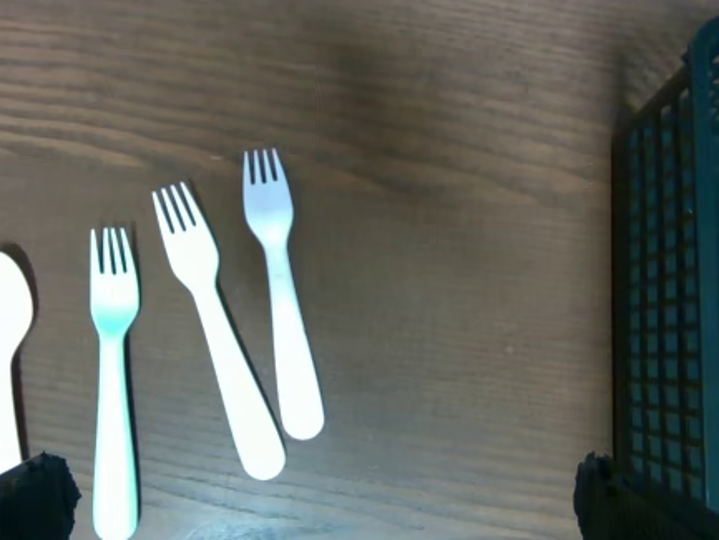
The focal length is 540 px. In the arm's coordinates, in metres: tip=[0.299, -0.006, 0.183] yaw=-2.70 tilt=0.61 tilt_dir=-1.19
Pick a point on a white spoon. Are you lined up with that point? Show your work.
White spoon: pixel (0, 313)
Where the gripper would land, going straight down: (300, 413)
Offset right in the image ≈ -0.159 m
Offset up in the image ≈ 0.049 m
Image right, in the arm's axes = (cos(yaw), sin(yaw)) = (cos(-2.70), sin(-2.70)) = (-0.904, -0.427)
Image up, in the arm's axes = (-sin(yaw), cos(yaw)) = (0.427, -0.904)
Move = offset right * image right + offset up * image up = -0.159 * (-0.904, -0.427) + 0.049 * (0.427, -0.904) = (0.165, 0.024) m
Goal = tip + move = (0.299, -0.006) + (0.165, 0.024) = (0.464, 0.018) m
Distance to move = sqrt(0.165^2 + 0.024^2) = 0.167 m
Lined up (within 0.02 m)? 0.167 >= 0.02, so no
